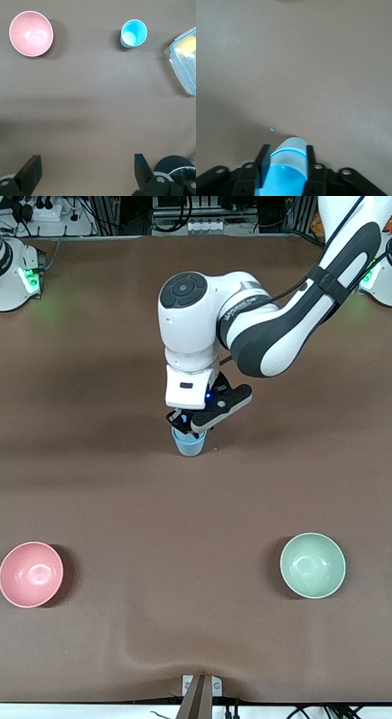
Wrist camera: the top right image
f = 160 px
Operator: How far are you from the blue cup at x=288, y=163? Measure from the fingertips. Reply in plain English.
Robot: The distance separating the blue cup at x=288, y=163 from the fingertips is 1.5 cm.
